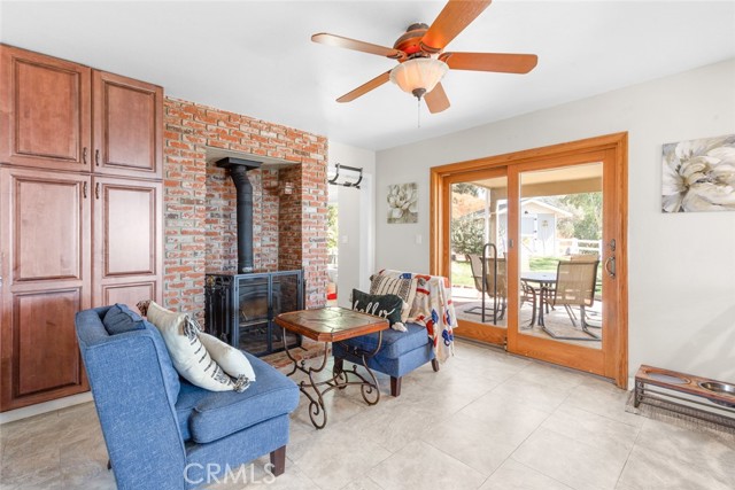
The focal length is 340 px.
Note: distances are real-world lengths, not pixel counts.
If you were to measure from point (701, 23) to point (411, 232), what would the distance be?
311cm

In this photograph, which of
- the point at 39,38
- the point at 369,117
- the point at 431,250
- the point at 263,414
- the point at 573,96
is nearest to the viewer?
the point at 263,414

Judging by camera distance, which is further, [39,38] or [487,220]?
[487,220]

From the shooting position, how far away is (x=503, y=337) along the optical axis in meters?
3.72

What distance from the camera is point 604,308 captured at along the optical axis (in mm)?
3035

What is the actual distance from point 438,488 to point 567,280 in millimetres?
2460

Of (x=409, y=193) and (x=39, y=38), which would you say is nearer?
(x=39, y=38)

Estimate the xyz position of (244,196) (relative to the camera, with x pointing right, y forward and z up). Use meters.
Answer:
(-1.37, 3.74, 0.53)

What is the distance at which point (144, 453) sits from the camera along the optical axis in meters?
1.34

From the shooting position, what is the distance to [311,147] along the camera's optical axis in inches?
164

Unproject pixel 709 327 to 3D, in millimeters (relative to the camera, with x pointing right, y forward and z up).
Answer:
(2485, 2457, -601)

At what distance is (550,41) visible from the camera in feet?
7.19

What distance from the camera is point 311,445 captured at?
2.01 m

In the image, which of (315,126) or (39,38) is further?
(315,126)

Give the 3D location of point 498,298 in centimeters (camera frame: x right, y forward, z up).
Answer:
(148, 379, -61)

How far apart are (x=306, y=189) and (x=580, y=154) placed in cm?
291

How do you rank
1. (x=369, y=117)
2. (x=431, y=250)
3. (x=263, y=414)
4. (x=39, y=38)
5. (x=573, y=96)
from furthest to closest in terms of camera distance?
(x=431, y=250) → (x=369, y=117) → (x=573, y=96) → (x=39, y=38) → (x=263, y=414)

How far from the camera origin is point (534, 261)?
3.49m

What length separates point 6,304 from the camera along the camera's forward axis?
7.30 ft

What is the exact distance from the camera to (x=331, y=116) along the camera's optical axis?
11.7ft

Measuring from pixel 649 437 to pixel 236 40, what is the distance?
3651mm

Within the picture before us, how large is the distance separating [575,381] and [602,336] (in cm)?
47

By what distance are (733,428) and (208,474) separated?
3.21 meters
